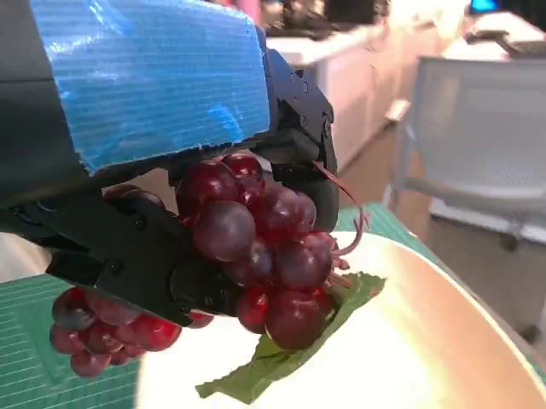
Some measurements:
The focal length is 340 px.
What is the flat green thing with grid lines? A cutting mat.
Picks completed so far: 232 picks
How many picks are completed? 232 picks have been completed so far.
From the viewpoint of this shot, is the plate at x=409, y=341 under 200 mm away? No.
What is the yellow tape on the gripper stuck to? The tape is blue, stuck to a black part.
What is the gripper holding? The gripper is holding a bunch of red grapes.
Determine whether the surface at x=380, y=112 is located at a distance greater than 1000 mm from the camera. Yes.
Looking at this photo, what's the depth of the surface at x=368, y=37? [mm] 1802 mm.
